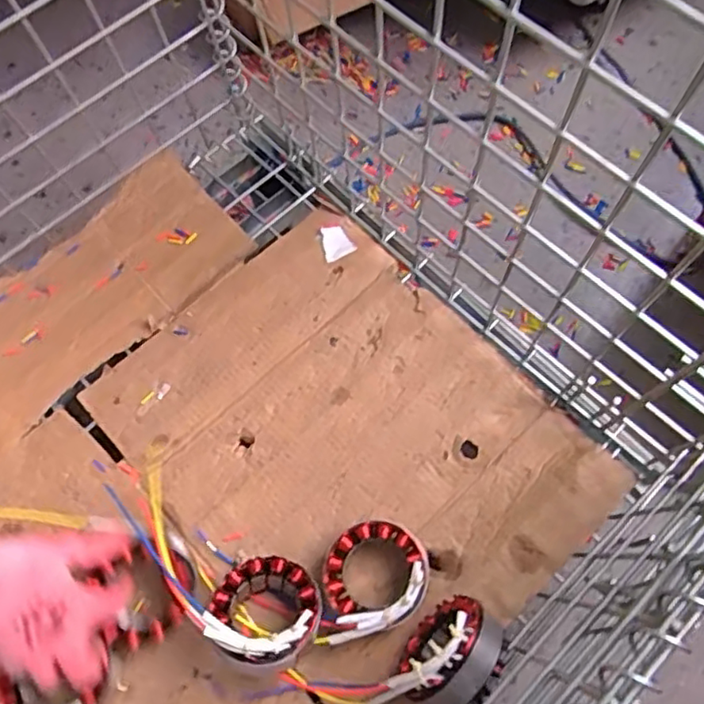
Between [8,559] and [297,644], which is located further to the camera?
[297,644]

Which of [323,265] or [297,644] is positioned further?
[323,265]

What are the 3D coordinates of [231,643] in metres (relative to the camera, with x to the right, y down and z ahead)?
(-0.089, 0.217, 0.473)

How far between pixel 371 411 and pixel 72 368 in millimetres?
301

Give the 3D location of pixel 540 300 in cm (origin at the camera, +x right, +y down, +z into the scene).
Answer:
(15.3, -4.2, 49.4)

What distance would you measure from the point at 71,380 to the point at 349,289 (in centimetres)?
28.9

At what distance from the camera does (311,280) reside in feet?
2.155

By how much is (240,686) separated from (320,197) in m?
0.483

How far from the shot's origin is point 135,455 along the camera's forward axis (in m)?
0.599

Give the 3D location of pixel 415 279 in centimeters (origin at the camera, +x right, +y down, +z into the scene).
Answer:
(6.8, -7.7, 65.6)

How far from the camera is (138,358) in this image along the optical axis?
635 mm

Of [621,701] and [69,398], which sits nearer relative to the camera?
[621,701]

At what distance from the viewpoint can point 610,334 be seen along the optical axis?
457 millimetres

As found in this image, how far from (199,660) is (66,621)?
0.424ft

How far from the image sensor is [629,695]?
0.295 m

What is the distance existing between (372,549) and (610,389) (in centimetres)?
25.4

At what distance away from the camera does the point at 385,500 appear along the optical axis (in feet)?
1.890

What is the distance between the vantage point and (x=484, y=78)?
0.360 meters

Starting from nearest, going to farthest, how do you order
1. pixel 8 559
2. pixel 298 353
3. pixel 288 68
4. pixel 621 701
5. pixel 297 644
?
pixel 621 701
pixel 8 559
pixel 297 644
pixel 288 68
pixel 298 353

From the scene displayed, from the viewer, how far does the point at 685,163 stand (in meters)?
0.295

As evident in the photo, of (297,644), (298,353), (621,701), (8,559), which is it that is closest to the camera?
(621,701)

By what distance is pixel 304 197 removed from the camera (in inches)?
27.37

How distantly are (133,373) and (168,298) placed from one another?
84 mm
